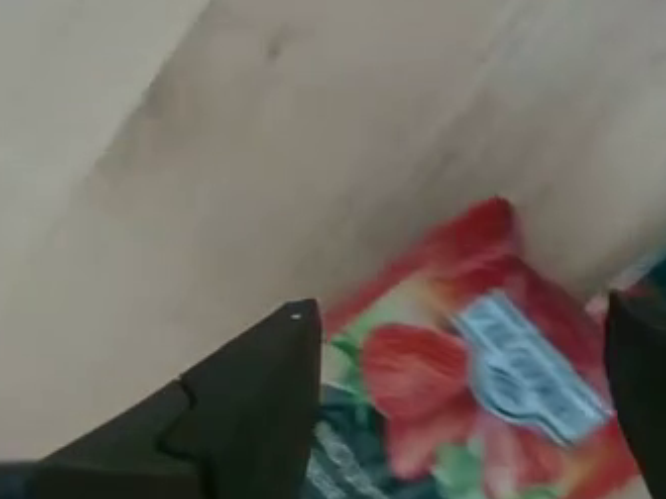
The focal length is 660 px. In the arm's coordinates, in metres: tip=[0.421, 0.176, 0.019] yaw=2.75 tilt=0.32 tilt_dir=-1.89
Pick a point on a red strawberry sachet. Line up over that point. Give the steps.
Red strawberry sachet: pixel (469, 451)
Where the gripper would land: (454, 303)
Error right in the image ≈ 0.003 m
Error up in the image ≈ -0.028 m
Image right, in the arm's axes = (cos(yaw), sin(yaw)) = (cos(2.75), sin(2.75)) = (-0.924, 0.382)
Image up, in the arm's axes = (-sin(yaw), cos(yaw)) = (-0.382, -0.924)
Move = error right × image right + error up × image up = 0.003 × (-0.924, 0.382) + (-0.028) × (-0.382, -0.924) = (0.008, 0.027) m
Target = tip + move = (0.421, 0.176) + (0.008, 0.027) = (0.429, 0.203) m
Length of the move = √(0.008² + 0.027²) = 0.028 m
Lined up to begin with (within 0.02 m)? 0.028 ≥ 0.02, so no
